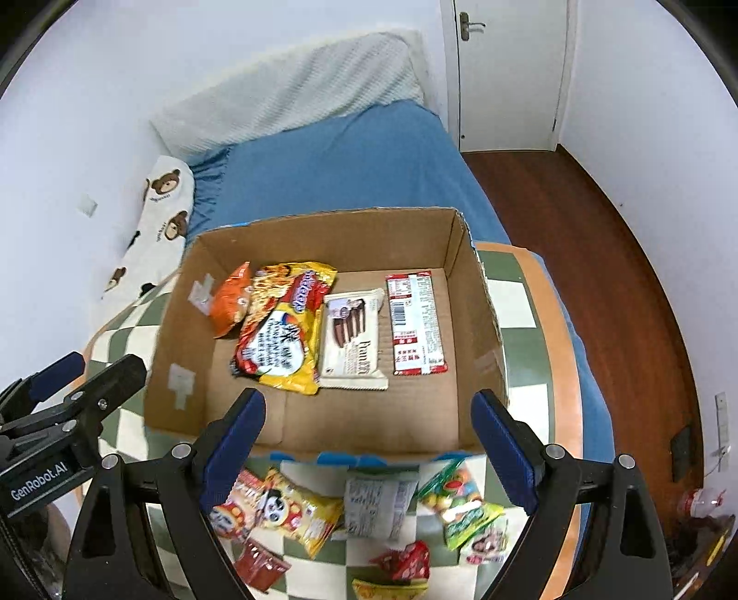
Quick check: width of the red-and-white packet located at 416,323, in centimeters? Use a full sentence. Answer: The span of the red-and-white packet located at 416,323 from edge to edge is 5 cm.
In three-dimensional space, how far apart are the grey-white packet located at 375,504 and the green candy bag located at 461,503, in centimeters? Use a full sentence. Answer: The real-world distance between the grey-white packet located at 375,504 and the green candy bag located at 461,503 is approximately 9 cm.
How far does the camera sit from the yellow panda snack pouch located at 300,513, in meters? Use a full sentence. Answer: The estimated depth of the yellow panda snack pouch located at 300,513 from the camera is 0.24 m.
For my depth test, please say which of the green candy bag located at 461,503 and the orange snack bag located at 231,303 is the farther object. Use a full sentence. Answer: Of the green candy bag located at 461,503 and the orange snack bag located at 231,303, the camera is farther from the orange snack bag.
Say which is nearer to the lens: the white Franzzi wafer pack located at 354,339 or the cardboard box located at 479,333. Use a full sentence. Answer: Depth-wise, of the white Franzzi wafer pack located at 354,339 and the cardboard box located at 479,333, the nearer is the cardboard box.
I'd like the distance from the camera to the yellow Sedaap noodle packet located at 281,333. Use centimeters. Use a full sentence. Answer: Along the camera's viewing axis, the yellow Sedaap noodle packet located at 281,333 is 30 cm out.
